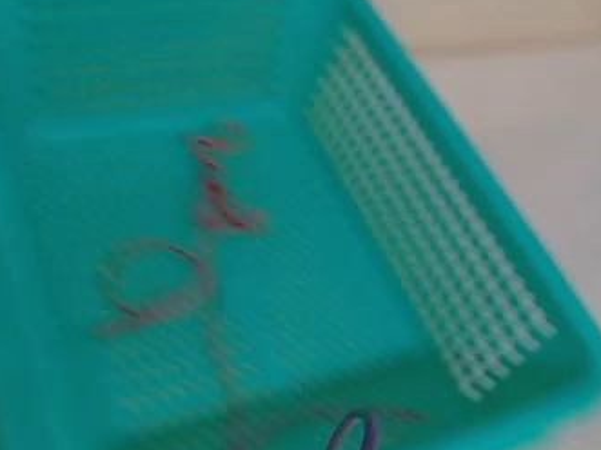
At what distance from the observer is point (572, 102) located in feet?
2.17

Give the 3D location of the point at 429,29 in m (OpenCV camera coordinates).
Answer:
(0.113, -0.169, 0.630)

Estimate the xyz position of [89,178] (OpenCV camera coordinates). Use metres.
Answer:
(-0.133, -0.029, 0.465)

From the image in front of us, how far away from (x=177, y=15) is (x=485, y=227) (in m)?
0.24

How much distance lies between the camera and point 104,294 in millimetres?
413

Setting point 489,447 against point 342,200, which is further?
point 342,200

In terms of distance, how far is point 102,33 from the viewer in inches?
18.09

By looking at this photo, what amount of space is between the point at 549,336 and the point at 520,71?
38.1cm

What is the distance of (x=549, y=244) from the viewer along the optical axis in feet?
1.75

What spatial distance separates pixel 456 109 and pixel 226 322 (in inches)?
11.95

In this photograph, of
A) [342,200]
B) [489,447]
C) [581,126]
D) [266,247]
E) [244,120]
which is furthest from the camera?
[581,126]

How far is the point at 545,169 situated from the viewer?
0.59 metres

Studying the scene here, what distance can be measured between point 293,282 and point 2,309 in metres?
0.20

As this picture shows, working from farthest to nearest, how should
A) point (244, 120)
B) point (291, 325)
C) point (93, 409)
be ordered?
point (244, 120), point (291, 325), point (93, 409)

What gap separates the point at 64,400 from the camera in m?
0.27

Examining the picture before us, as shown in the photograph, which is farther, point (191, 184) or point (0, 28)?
point (191, 184)

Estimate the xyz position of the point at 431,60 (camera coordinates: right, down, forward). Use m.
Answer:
(0.118, -0.147, 0.648)

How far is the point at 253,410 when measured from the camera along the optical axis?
1.266 feet

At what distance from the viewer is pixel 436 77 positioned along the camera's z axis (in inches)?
24.93

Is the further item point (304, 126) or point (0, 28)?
point (304, 126)

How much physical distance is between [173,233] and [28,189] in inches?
3.54

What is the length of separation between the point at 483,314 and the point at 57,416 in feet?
0.78

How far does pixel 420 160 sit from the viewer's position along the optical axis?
0.44 meters
